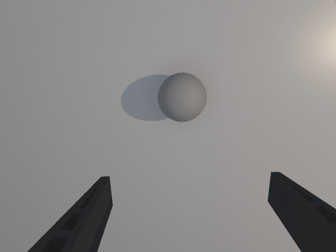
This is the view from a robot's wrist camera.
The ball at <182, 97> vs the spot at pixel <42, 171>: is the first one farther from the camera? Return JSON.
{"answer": false}
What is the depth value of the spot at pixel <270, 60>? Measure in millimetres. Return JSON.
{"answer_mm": 322}
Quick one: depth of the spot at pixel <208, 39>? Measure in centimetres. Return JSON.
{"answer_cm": 32}
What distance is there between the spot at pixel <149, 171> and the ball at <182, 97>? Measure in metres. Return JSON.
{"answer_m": 0.15}
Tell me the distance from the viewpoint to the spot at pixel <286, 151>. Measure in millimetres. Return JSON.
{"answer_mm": 359}
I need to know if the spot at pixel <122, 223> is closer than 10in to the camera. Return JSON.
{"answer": false}
